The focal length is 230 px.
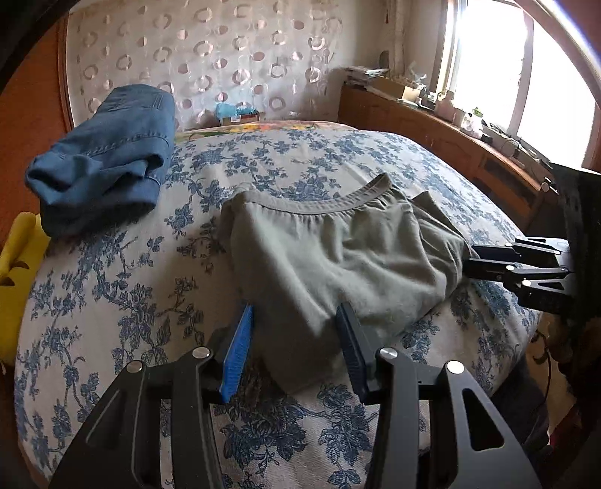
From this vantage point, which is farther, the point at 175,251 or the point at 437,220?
the point at 437,220

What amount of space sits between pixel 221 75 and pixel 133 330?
6.438 feet

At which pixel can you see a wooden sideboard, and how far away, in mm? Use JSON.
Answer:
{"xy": [451, 143], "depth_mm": 1067}

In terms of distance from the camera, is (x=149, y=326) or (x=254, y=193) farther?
(x=254, y=193)

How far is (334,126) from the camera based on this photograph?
1.289 meters

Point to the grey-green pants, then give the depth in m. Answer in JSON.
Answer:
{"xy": [331, 252], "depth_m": 0.149}

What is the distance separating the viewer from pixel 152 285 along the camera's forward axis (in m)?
0.144

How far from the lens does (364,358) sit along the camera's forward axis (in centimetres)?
7.4

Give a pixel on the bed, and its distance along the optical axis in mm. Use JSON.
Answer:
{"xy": [113, 301], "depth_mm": 129}

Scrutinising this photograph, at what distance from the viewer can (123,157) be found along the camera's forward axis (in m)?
0.156

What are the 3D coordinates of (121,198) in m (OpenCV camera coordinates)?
(-0.156, -0.049, 0.164)

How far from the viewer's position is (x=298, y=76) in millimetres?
1555

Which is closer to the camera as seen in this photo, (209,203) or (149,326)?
(149,326)

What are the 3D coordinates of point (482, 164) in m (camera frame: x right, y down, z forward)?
(1.056, -0.494, 0.913)

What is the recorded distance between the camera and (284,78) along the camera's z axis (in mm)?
1541

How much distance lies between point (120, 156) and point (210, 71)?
1811mm

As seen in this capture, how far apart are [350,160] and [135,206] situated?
281mm

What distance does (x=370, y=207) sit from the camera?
18.3 cm

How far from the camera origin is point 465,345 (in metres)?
0.126

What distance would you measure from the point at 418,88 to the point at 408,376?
2.030 metres
